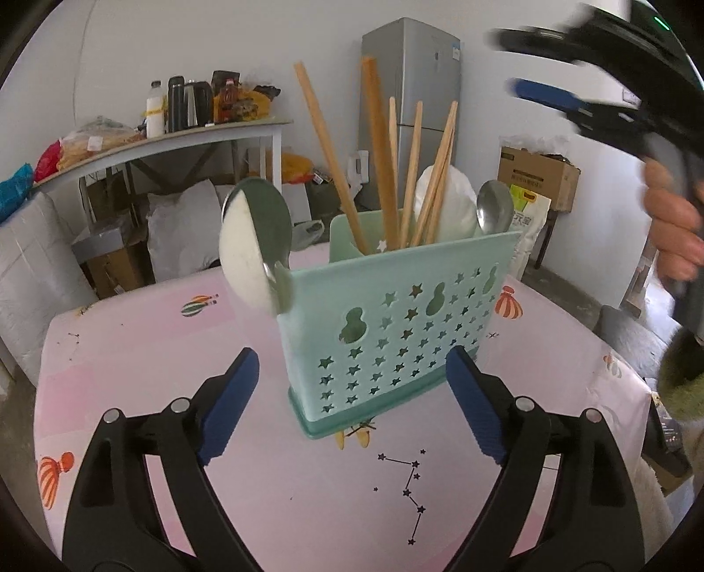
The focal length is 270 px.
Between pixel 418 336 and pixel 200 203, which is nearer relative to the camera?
pixel 418 336

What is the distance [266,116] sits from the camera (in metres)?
1.318

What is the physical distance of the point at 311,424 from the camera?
17.3 cm

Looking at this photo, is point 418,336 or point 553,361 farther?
point 553,361

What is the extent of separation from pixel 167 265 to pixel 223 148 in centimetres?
91.0

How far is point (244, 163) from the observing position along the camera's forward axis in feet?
5.499

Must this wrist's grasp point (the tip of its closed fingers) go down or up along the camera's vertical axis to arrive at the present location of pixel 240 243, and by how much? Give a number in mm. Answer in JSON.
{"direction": "up", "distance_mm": 49}

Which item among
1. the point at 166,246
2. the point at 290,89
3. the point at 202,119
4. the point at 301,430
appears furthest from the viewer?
the point at 290,89

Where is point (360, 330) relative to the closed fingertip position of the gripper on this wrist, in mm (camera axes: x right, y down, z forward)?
(4, -8, 14)

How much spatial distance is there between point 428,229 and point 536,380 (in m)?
0.203

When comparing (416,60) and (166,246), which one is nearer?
(166,246)

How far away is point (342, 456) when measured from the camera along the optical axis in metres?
0.168

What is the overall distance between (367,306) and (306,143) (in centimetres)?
219.1

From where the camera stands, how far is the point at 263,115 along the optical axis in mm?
1305

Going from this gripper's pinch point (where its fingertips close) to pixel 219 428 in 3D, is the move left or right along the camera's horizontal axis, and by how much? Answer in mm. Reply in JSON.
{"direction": "left", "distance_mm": 42}

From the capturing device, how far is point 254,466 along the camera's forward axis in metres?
0.151

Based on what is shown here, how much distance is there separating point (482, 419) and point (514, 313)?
31.5 cm

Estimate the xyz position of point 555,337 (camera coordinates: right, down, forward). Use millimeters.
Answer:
(272, 78, 283)

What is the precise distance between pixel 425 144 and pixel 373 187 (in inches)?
21.67

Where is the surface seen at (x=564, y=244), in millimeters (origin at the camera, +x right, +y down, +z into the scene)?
(1364, -229, 1350)

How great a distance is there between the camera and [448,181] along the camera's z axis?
20.0 centimetres

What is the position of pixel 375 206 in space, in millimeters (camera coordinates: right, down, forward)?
(177, -597, 2134)

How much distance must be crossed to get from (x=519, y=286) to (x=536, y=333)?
0.129 metres

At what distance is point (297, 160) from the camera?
190.4 cm

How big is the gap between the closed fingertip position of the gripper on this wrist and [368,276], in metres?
0.037

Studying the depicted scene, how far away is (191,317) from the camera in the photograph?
0.932ft

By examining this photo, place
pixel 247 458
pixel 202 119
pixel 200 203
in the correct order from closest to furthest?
pixel 247 458 → pixel 202 119 → pixel 200 203
